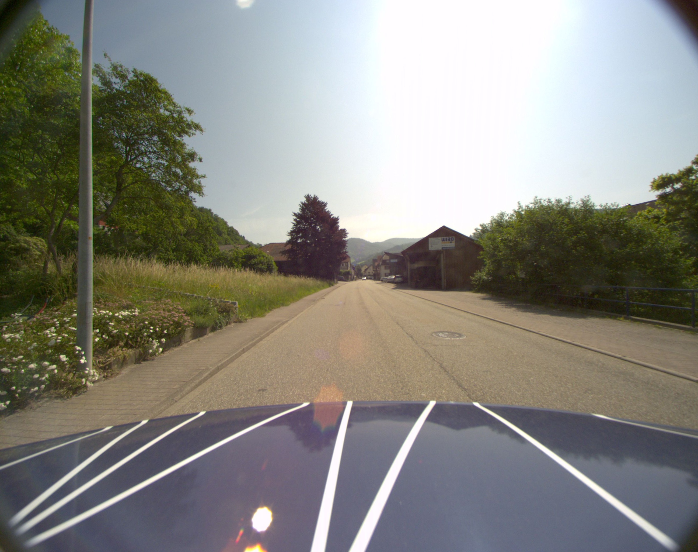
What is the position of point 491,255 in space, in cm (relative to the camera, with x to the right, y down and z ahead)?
(1049, -170, 1823)

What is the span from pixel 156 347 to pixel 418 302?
12953 millimetres

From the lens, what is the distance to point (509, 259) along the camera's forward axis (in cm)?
1407

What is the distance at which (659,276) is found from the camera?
1012 centimetres

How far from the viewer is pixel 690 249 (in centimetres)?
1877

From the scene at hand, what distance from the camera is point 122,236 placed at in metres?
18.6

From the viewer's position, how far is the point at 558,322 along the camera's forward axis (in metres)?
8.69

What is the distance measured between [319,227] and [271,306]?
29.7 m

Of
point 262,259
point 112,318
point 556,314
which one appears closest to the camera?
point 112,318

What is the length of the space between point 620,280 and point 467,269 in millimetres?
19714

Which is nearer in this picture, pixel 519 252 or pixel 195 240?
pixel 519 252

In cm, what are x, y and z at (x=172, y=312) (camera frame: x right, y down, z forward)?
(-451, 86, 621)

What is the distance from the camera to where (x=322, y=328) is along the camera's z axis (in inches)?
317

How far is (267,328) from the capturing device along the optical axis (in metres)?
7.65

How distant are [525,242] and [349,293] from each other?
46.7 feet

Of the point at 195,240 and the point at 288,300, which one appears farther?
the point at 195,240

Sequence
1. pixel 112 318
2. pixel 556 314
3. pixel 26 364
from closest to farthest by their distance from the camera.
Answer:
pixel 26 364 → pixel 112 318 → pixel 556 314

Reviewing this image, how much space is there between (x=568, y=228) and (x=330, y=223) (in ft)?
97.7

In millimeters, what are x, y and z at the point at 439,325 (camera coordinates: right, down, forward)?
(2926, 1549, 8062)

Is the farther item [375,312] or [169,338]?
[375,312]

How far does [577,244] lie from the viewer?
11.3 meters

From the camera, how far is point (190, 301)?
7.98 metres

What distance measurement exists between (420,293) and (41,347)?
20.7m
